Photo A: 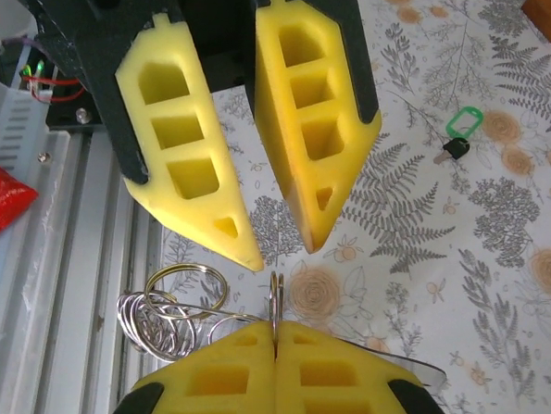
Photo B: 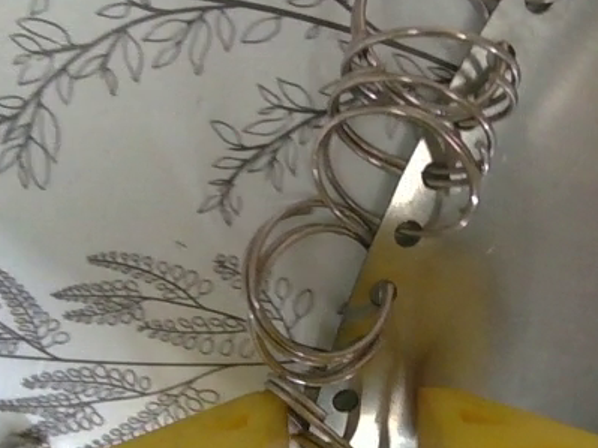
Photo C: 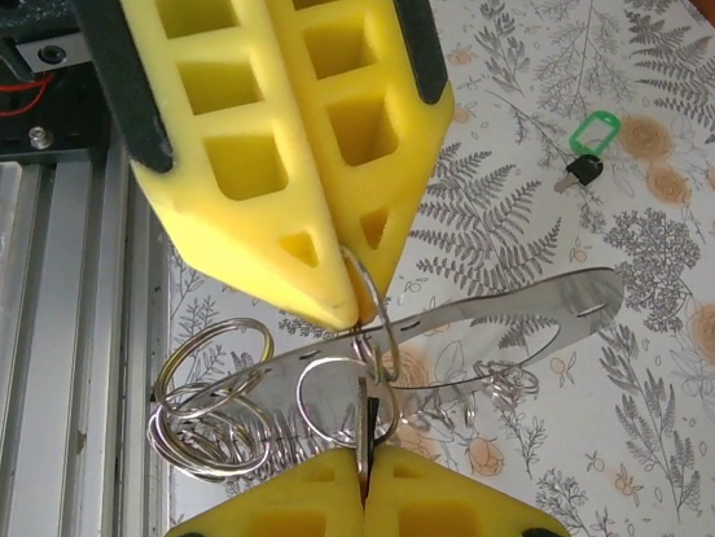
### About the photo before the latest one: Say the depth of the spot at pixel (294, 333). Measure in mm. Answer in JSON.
{"answer_mm": 94}

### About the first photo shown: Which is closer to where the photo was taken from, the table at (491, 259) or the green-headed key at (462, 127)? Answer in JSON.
{"answer": "table"}

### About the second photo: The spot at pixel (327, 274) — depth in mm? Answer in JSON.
{"answer_mm": 92}

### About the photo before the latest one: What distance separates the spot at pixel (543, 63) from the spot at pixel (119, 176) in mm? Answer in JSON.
{"answer_mm": 64}

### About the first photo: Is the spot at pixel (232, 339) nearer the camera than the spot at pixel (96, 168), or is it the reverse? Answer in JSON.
{"answer": "spot at pixel (232, 339)"}

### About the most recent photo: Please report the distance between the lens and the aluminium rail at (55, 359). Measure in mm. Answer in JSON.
{"answer_mm": 254}

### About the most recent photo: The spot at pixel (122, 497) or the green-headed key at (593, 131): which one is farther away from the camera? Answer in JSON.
{"answer": "green-headed key at (593, 131)"}

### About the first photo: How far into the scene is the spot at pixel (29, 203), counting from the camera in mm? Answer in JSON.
{"answer_mm": 284}

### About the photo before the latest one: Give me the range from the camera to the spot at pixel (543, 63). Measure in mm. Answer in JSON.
{"answer_mm": 83}

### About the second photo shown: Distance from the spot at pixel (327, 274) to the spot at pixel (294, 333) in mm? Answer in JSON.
{"answer_mm": 11}

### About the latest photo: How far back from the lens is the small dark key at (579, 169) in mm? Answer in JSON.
{"answer_mm": 331}

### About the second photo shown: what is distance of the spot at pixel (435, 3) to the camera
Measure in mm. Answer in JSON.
{"answer_mm": 81}

